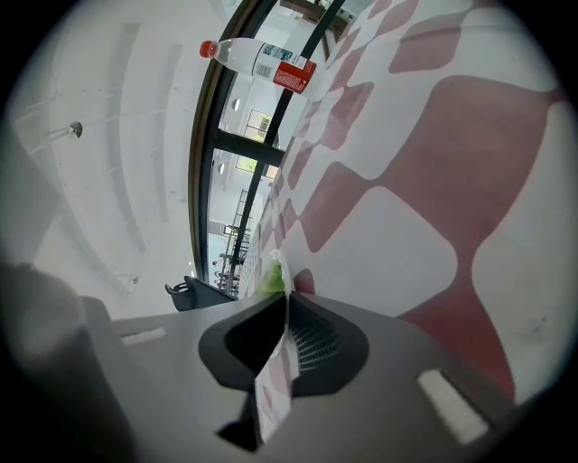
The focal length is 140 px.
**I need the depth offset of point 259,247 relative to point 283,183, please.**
~8.8 cm.

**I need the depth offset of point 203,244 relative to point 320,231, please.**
~52.7 cm.

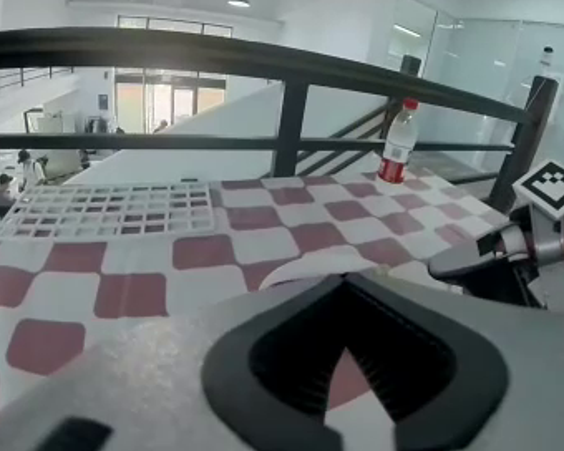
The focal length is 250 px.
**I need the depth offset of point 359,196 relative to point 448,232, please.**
~9.8 cm.

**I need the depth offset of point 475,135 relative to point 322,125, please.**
~90.3 cm.

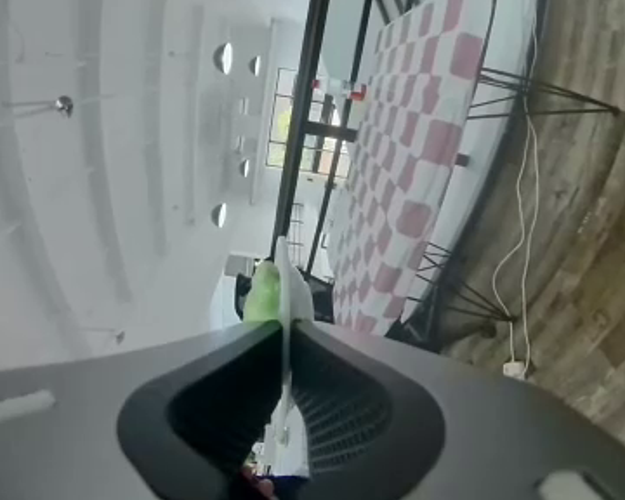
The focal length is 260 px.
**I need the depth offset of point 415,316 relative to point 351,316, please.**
~68.8 cm.

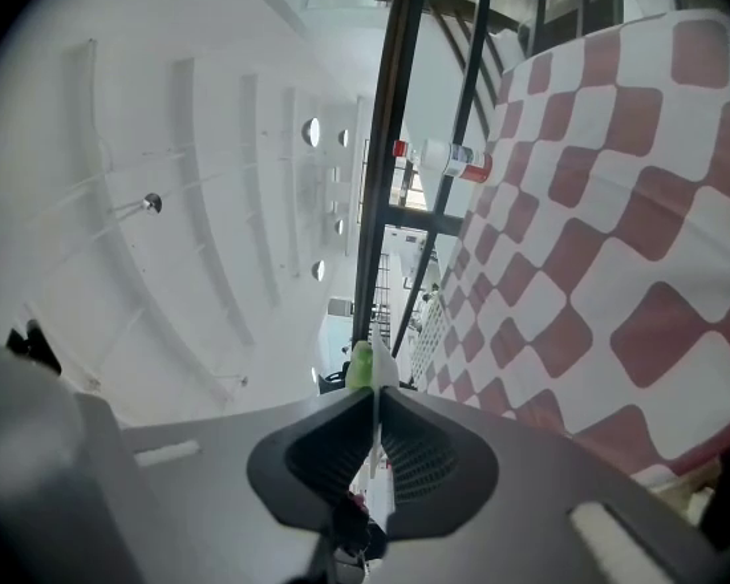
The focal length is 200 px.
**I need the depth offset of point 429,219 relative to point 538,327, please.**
~38.9 cm.

